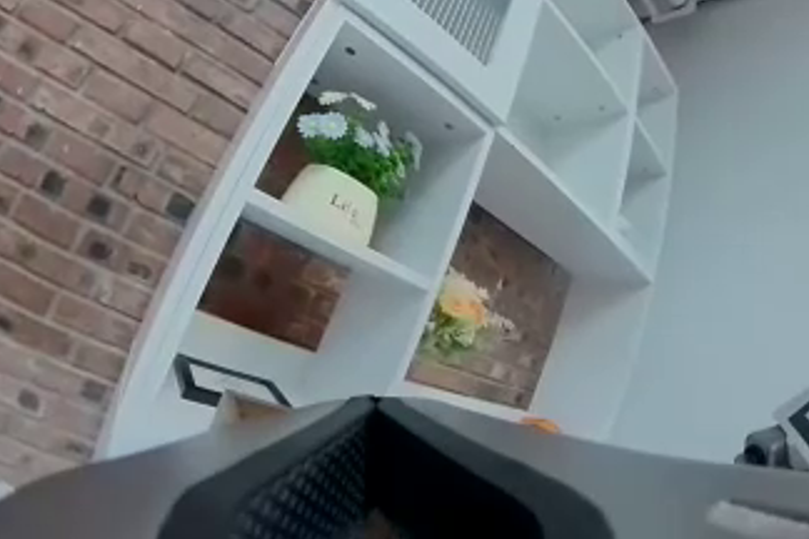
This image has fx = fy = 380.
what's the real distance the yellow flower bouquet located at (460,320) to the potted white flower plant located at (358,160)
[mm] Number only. 280
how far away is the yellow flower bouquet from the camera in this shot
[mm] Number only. 544
